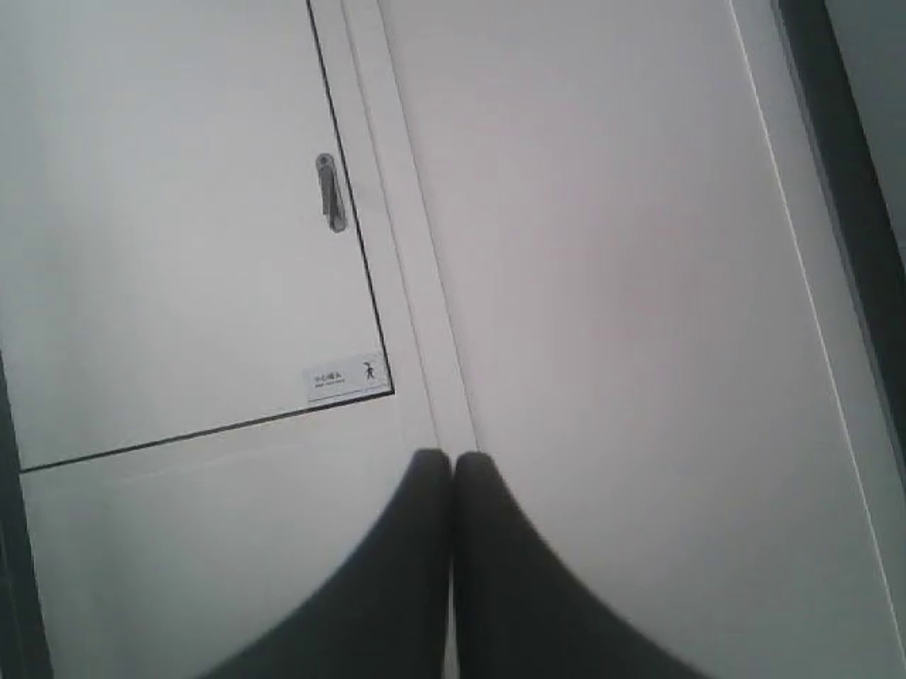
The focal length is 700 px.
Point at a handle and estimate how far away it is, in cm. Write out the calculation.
Position in the image: (330, 193)
Opposite edges: (322, 153), (338, 232)
Apparent size = √((338 − 322)² + (232 − 153)²) = 81 px
Actual size ≈ 13.5 cm
Depth = focal length × actual size ÷ apparent size = 700 × 13.5 ÷ 81 = 116.7 cm
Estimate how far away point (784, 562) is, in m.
1.10
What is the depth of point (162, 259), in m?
1.25
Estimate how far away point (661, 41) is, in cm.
114.9
